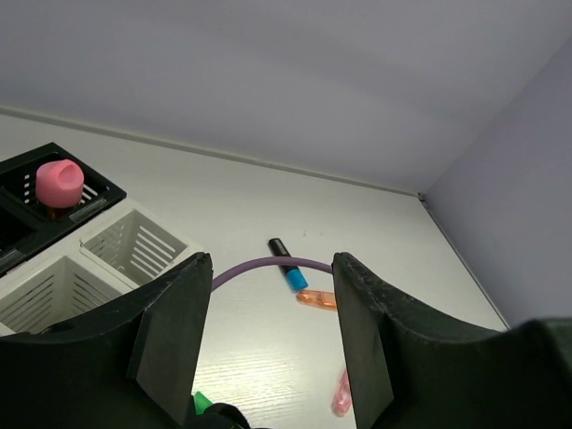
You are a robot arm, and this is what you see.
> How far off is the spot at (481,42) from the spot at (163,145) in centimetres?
About 69.1 centimeters.
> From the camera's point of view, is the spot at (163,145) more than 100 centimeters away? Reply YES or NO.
NO.
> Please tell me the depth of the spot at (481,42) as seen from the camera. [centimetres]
About 76.2 centimeters.
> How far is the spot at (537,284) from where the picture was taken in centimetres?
About 79.8 centimeters.
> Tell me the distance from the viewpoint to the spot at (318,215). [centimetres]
About 76.6 centimeters.
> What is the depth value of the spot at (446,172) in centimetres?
About 104.3 centimeters.
